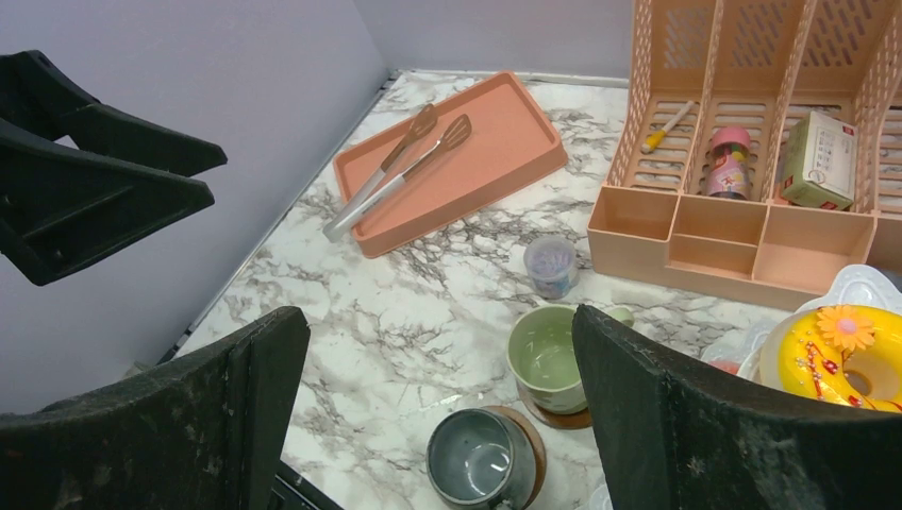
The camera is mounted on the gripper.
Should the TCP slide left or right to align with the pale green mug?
For the pale green mug, it's right.
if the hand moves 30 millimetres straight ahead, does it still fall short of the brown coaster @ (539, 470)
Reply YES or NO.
YES
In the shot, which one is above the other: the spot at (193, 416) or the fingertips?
In the shot, the fingertips are above the spot at (193, 416).
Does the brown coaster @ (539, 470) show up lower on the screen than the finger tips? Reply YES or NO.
YES.
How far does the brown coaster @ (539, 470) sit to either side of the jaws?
Best guess: 91 millimetres right.
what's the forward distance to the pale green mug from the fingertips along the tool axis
165 millimetres along the approach axis.
